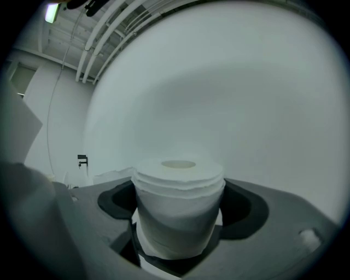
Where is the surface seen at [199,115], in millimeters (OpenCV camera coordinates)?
(43, -39, 142)

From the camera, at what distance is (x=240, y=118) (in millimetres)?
110

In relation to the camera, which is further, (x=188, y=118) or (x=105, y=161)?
(x=105, y=161)

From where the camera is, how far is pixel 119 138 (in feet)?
0.87

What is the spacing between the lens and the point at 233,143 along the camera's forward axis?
0.365 ft

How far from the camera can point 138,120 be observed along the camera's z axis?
22.3 centimetres

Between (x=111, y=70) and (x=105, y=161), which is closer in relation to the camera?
(x=105, y=161)

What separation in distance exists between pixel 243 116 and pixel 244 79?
0.08 metres

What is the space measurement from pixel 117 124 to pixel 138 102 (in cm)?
14.1

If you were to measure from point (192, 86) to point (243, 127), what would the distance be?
124mm

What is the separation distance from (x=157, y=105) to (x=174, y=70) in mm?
110

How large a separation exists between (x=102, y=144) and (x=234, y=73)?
1.939 feet

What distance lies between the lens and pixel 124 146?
0.795 feet

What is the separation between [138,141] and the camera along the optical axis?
0.690 feet

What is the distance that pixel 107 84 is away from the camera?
567mm

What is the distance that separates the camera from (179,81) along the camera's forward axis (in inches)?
6.87

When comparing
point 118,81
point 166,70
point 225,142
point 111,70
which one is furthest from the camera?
point 111,70

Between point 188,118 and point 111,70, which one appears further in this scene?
point 111,70

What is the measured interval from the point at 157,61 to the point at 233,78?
0.26 metres

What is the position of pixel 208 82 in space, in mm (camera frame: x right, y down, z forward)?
(66, -108, 140)

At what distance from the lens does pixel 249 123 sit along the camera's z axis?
0.335ft

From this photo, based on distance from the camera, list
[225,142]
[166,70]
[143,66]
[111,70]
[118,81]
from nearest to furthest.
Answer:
[225,142] → [166,70] → [143,66] → [118,81] → [111,70]

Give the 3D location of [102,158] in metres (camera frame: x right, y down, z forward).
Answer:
(-0.378, 0.109, 0.342)
